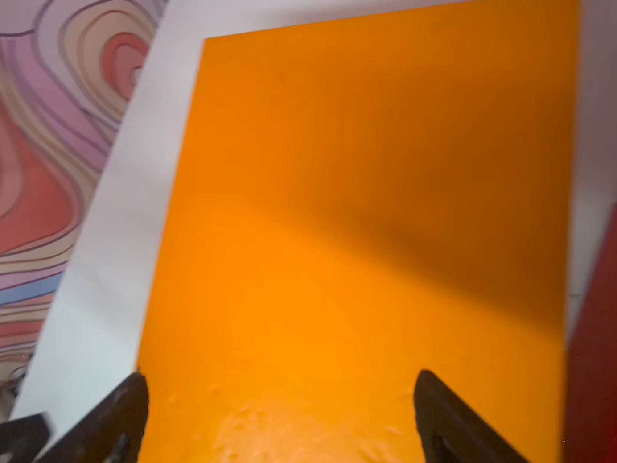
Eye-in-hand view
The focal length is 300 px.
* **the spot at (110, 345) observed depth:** 37.4 centimetres
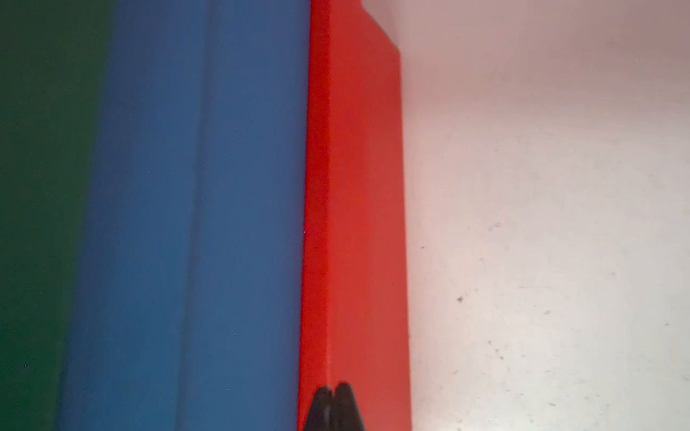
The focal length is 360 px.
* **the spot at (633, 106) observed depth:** 23.7 centimetres
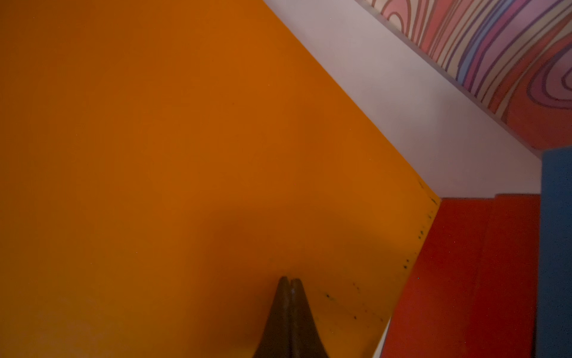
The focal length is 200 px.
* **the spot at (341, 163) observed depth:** 13.1 centimetres
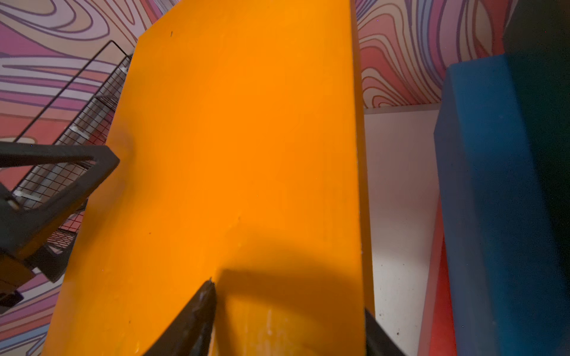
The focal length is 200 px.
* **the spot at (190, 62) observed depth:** 15.3 centimetres
